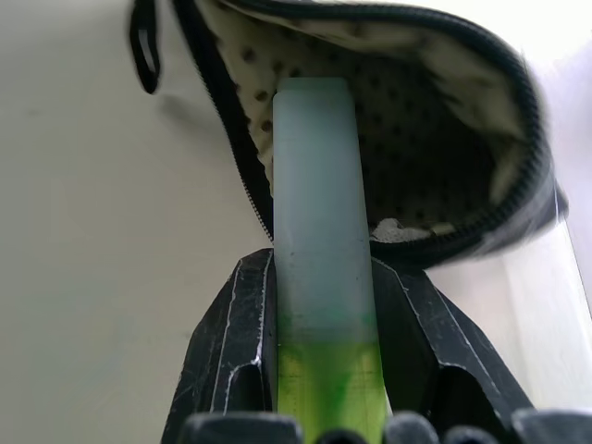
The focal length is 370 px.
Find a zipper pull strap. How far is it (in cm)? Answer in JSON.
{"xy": [141, 45], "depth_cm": 15.3}
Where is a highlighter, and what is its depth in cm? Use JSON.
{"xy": [319, 231], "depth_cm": 8.8}
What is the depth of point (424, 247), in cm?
8.4
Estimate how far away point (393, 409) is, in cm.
7.4
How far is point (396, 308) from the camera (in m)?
0.074
